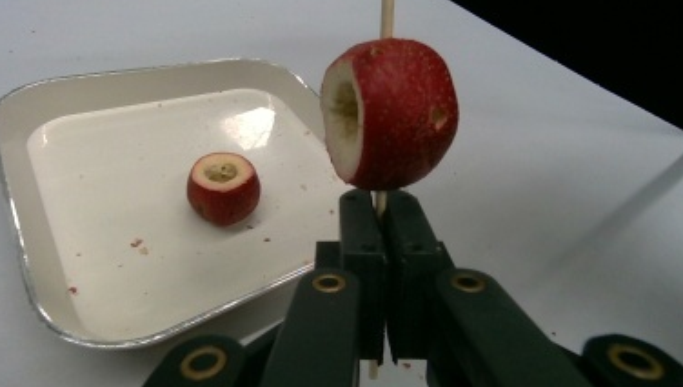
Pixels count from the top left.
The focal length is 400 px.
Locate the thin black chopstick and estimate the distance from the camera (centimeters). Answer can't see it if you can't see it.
can't see it
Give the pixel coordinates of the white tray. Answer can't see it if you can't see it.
<59, 97>
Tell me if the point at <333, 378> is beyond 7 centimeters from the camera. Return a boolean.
False
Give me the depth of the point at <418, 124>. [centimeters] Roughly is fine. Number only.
7
